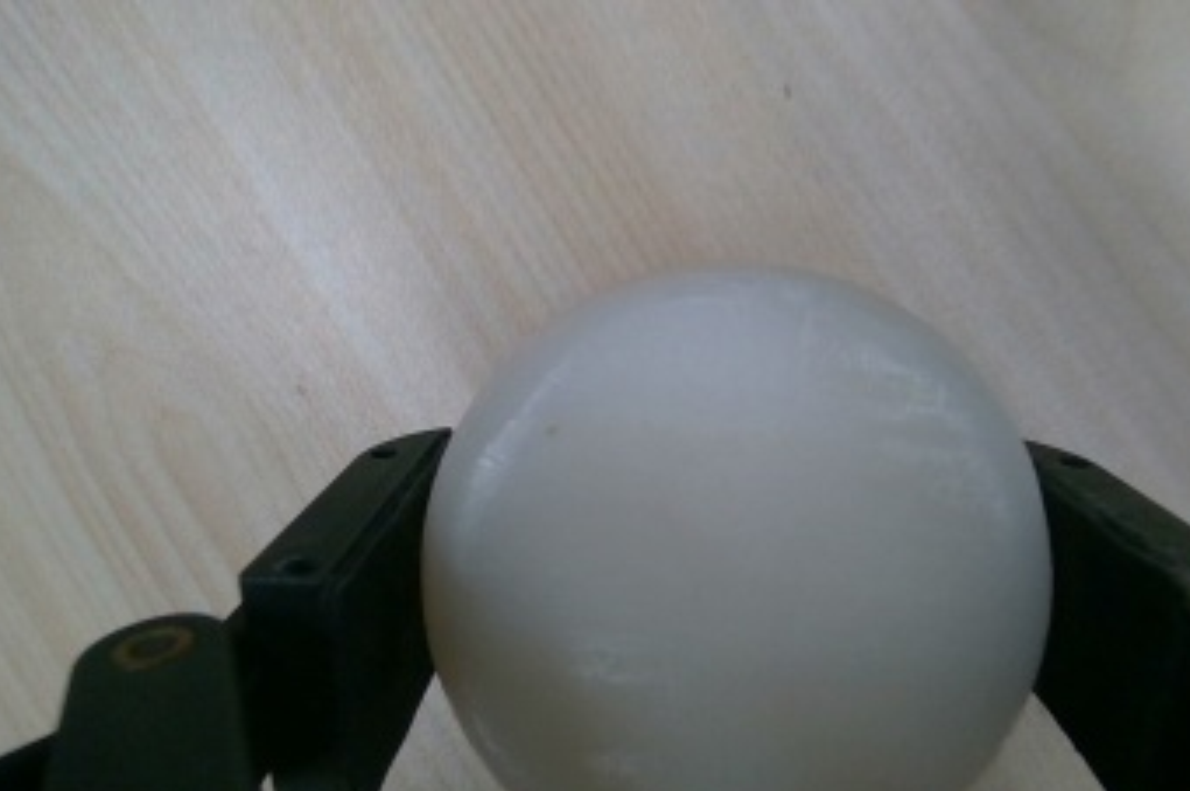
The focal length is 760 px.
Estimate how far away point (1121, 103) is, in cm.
11.9
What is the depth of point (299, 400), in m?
0.128
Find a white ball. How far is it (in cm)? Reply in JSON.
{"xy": [740, 575], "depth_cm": 7.1}
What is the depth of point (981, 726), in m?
0.075
